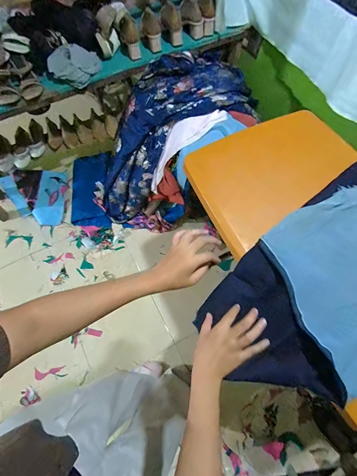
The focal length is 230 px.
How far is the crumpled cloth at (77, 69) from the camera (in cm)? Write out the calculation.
Edges: (50, 55), (95, 74)
Physical size ≈ 20.2 cm
Size in pixels = √((95 - 50)² + (74 - 55)²) = 49 px
Distance = focal length · physical size / size in pixels = 230 · 20.2 / 49 = 94.8 cm
